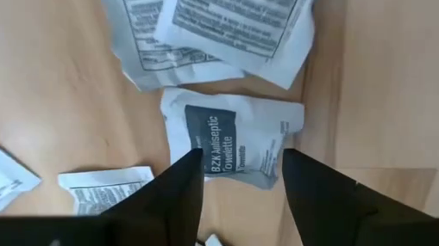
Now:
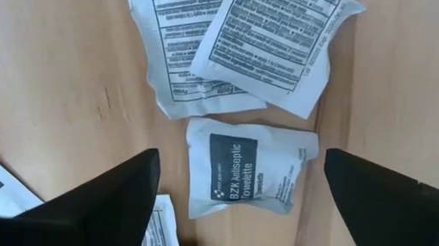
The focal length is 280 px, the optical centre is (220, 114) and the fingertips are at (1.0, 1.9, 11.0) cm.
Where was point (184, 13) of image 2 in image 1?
out of view
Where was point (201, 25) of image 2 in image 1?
out of view
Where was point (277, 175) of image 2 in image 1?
[259, 148]
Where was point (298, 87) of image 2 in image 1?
[278, 53]
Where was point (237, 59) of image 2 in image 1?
[204, 23]
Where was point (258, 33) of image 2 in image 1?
out of view
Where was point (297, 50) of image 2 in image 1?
[274, 10]
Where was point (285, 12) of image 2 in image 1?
out of view
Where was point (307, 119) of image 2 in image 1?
[289, 89]
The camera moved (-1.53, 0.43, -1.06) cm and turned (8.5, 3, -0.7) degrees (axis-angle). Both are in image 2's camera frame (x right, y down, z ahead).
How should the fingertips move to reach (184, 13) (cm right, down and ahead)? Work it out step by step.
Same point in image 1: out of view, so can't triangulate
Depth ≈ 10.2 cm
Right of the camera = (x − centre x) × depth ÷ focal length = (184 − 220) × 10.2 ÷ 280 = -1.3 cm
Down from the camera = (y − centre y) × depth ÷ focal length = (13 − 114) × 10.2 ÷ 280 = -3.7 cm
Offset = (right, down, depth) − fingertips = (-1.3, -3.7, 10.2) − (1.0, 1.9, 11.0) = (-2.3, -5.6, -0.8) cm
Between the fingers? no
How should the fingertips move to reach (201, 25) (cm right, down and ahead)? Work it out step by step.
Same point in image 1: out of view, so can't triangulate
Depth ≈ 10.3 cm
Right of the camera = (x − centre x) × depth ÷ focal length = (201 − 220) × 10.3 ÷ 280 = -0.7 cm
Down from the camera = (y − centre y) × depth ÷ focal length = (25 − 114) × 10.3 ÷ 280 = -3.3 cm
Offset = (right, down, depth) − fingertips = (-0.7, -3.3, 10.3) − (1.0, 1.9, 11.0) = (-1.7, -5.2, -0.7) cm
Between the fingers? no
